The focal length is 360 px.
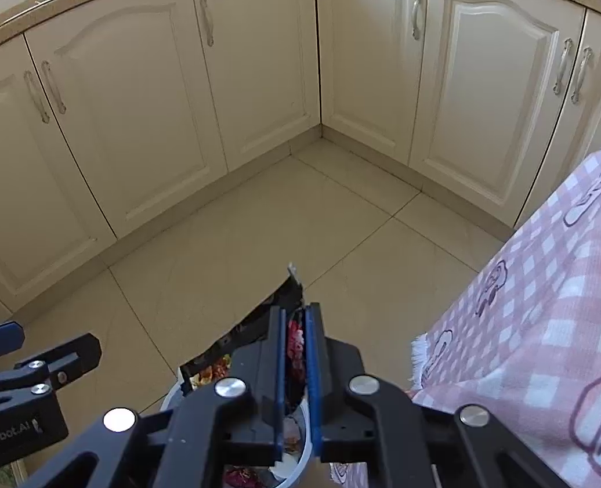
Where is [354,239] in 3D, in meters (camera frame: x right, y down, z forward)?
(0.163, -0.013, 1.067)

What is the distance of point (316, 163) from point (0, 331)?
4.049 feet

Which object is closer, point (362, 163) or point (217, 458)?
point (217, 458)

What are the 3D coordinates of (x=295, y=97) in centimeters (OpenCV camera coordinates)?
(-1.6, -51.4, 118.3)

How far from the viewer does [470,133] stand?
0.889 metres

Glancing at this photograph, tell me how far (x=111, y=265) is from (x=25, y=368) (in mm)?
1054

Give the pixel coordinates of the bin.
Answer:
(287, 477)

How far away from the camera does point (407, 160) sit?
1143 mm

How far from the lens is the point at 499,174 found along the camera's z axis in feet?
2.919

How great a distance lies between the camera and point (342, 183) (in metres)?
1.235

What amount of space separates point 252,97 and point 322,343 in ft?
3.589

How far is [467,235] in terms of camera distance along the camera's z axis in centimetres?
104.3

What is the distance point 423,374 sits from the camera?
0.402m

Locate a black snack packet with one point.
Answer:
(239, 339)

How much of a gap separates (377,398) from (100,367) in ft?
3.184

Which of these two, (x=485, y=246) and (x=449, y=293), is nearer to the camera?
(x=449, y=293)

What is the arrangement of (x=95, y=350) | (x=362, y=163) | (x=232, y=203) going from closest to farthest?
(x=95, y=350)
(x=232, y=203)
(x=362, y=163)

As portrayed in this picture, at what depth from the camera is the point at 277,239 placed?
107.8cm

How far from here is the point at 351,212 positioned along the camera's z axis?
3.744 feet
